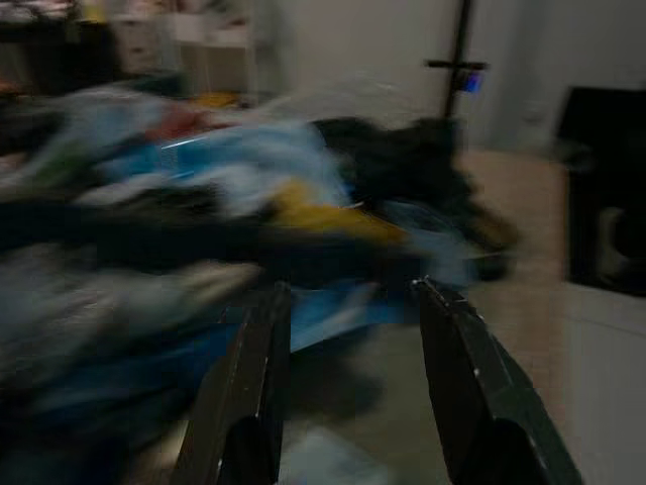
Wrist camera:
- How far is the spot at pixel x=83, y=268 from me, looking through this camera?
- 172 mm
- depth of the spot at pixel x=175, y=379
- 199 mm
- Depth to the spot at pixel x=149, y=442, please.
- 179 mm
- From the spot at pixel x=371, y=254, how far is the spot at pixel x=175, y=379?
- 112 mm
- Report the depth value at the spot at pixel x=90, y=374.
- 186 mm
